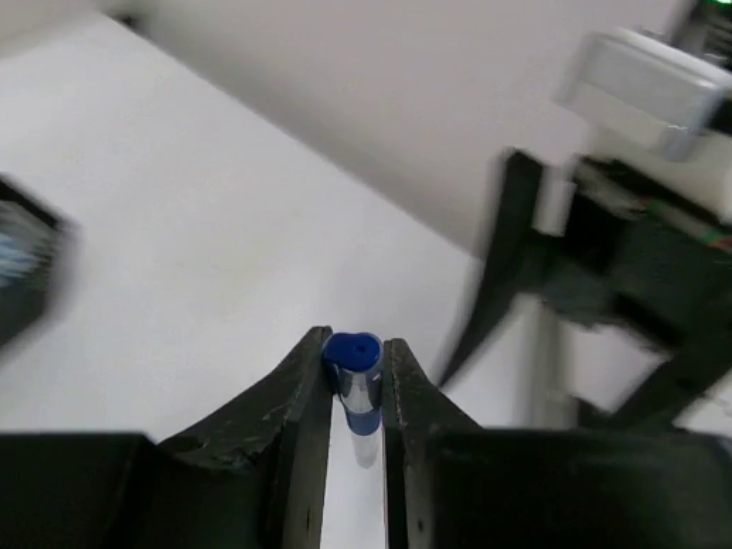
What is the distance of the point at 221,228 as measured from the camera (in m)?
0.600

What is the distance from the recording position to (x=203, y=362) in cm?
49.2

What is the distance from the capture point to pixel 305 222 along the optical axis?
667 millimetres

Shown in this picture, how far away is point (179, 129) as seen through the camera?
66.6cm

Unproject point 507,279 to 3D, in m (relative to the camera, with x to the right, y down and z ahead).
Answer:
(0.063, 0.002, 0.247)

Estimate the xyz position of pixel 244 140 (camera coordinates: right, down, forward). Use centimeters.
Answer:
(-15.4, -16.9, 71.0)

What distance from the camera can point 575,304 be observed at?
0.270 meters

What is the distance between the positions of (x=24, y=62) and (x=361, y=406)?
2.167 ft

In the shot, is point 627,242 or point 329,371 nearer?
point 329,371

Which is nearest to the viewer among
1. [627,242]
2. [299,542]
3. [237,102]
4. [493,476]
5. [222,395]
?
[493,476]

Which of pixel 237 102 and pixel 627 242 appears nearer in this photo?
pixel 627 242

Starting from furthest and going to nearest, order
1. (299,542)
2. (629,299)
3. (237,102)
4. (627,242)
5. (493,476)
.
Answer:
(237,102)
(629,299)
(627,242)
(299,542)
(493,476)

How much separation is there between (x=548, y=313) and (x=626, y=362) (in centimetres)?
14.0

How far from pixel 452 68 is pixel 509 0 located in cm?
10.2

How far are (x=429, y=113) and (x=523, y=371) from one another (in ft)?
1.175

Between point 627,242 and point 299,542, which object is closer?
point 299,542

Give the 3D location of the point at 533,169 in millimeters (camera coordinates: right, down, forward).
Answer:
(66, -42, 219)

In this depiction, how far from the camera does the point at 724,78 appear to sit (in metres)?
0.155

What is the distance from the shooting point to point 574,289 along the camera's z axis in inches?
10.34

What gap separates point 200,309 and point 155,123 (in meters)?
0.260

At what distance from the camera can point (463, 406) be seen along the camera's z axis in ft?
1.969

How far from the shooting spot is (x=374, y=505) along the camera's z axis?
0.480 metres

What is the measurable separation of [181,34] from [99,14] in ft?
0.403
